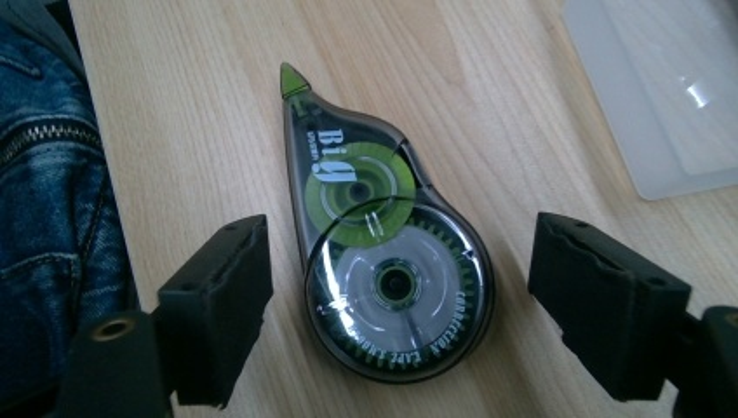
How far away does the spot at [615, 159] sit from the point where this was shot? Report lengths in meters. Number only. 0.116
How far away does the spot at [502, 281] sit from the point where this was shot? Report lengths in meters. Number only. 0.109
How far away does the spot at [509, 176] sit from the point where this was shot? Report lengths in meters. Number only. 0.118
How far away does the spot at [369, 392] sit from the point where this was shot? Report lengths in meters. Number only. 0.104
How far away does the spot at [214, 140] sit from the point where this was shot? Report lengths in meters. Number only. 0.129
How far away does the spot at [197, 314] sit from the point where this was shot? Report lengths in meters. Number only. 0.061
